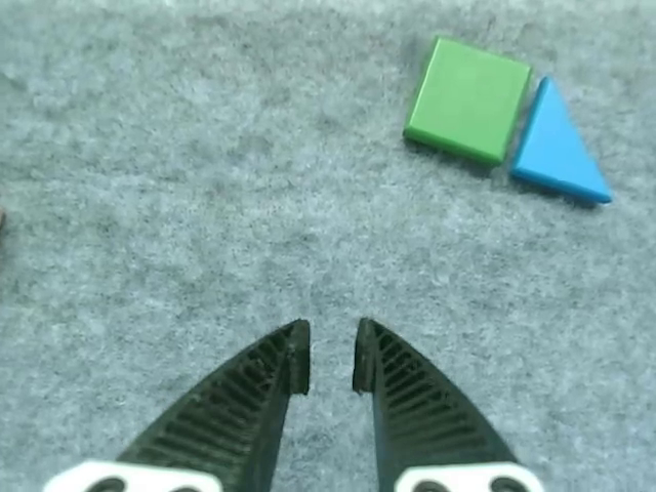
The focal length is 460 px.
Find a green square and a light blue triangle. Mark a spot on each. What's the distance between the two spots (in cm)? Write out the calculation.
Green square: at (468, 99), depth ≈ 16.0 cm
Light blue triangle: at (554, 144), depth ≈ 16.2 cm
Difference across the image ≈ 3.4 cm
Depth difference = 16.2 − 16.0 = 0.2 cm
Total distance = √(difference across the image² + depth difference²) = √(3.4² + 0.2²) = 3.4 cm
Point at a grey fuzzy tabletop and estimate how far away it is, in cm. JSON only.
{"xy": [155, 154], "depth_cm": 16.8}
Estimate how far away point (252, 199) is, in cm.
16.6
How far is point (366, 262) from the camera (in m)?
0.163
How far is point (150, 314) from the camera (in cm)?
16.2
